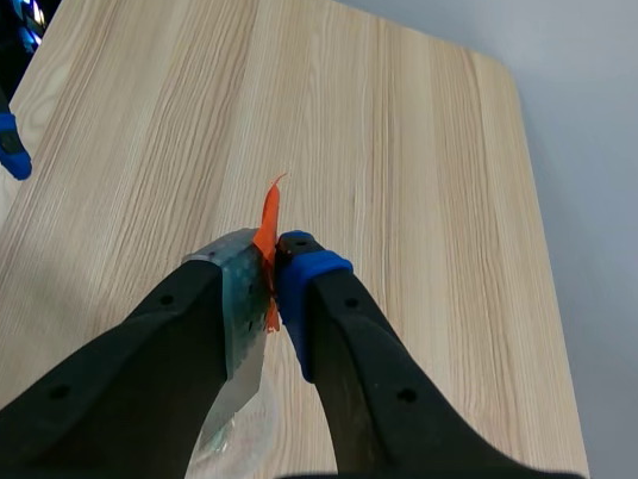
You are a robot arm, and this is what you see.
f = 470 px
1. What's the spatial distance between point (x=354, y=58) and point (x=23, y=221)? [millimetres]
Roughly 427 mm.
2. Which one is farther, camera-wise: point (x=435, y=254) or point (x=70, y=217)?
Point (x=435, y=254) is further.
3. Estimate the real-world distance between point (x=435, y=254) and point (x=364, y=246). [millimetres]
approx 84 mm
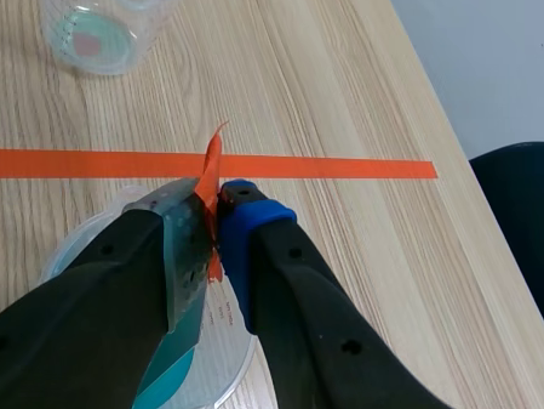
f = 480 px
4. What's the spatial distance between point (x=400, y=301) and point (x=407, y=255)? [millimetres]
Roughly 46 mm.
5. Which one is farther, camera-wise: point (x=407, y=255) or point (x=47, y=109)?
Point (x=407, y=255) is further.
6. Estimate the real-world distance between point (x=372, y=49) and point (x=47, y=109). [millimetres]
approx 363 mm
